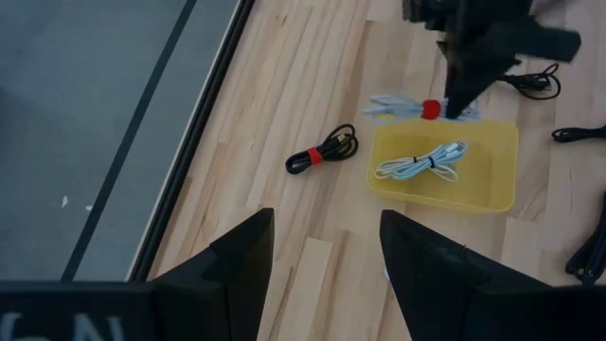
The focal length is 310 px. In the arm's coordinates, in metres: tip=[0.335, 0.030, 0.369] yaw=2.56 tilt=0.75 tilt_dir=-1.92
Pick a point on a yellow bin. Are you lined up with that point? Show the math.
Yellow bin: at (483, 192)
Going straight down, the gripper lands at: (365, 278)
Offset right in the image ≈ 0.185 m
Offset up in the image ≈ 0.121 m
Image right, in the arm's axes = (cos(yaw), sin(yaw)) = (cos(2.56), sin(2.56)) = (-0.836, 0.549)
Image up, in the arm's axes = (-sin(yaw), cos(yaw)) = (-0.549, -0.836)
Move = offset right × image right + offset up × image up = 0.185 × (-0.836, 0.549) + 0.121 × (-0.549, -0.836) = (-0.221, 0.000) m
New position = tip + move = (0.335, 0.030) + (-0.221, 0.000) = (0.114, 0.030) m
Length of the move = √((-0.221)² + 0.000²) = 0.221 m
Lined up (within 0.02 m)? 0.221 ≥ 0.02, so no
